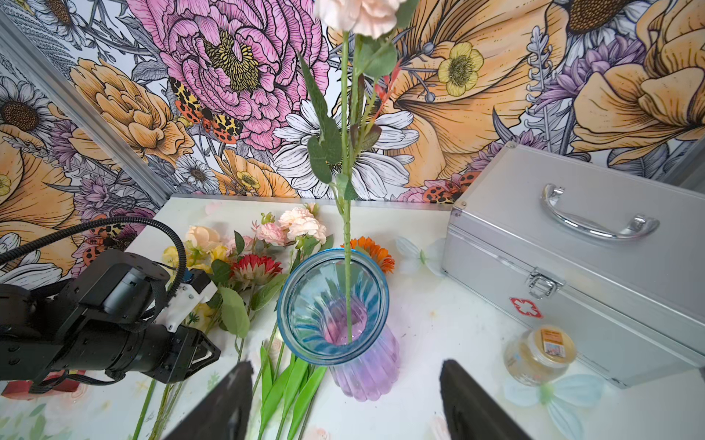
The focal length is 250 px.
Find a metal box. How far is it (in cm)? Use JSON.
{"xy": [537, 251], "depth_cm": 27.4}
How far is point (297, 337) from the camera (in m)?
0.211
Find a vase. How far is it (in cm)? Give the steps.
Location: (349, 359)
Edges: (282, 338), (386, 318)
Size in the image = sqrt((386 - 282)^2 + (338 - 318)^2) = 106 px
True size ≈ 8.8 cm
Distance = focal length * true size / size in the image = 250 * 8.8 / 106 = 20.8 cm
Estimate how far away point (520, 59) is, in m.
0.338
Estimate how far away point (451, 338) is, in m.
0.378
